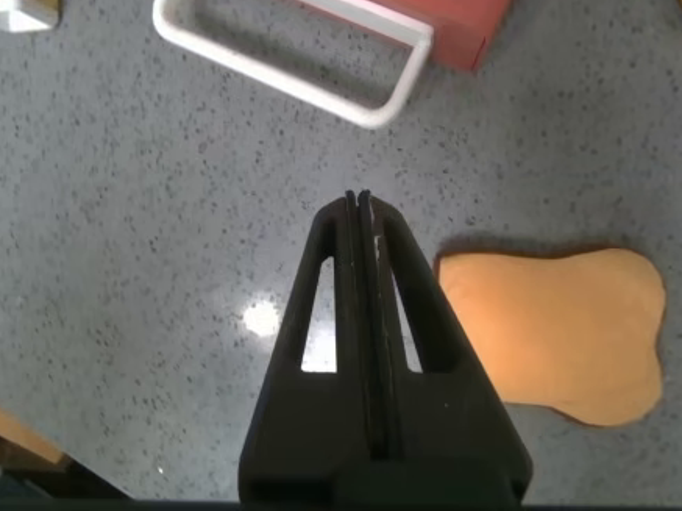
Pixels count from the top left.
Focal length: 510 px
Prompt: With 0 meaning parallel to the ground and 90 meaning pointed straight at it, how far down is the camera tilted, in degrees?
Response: 80

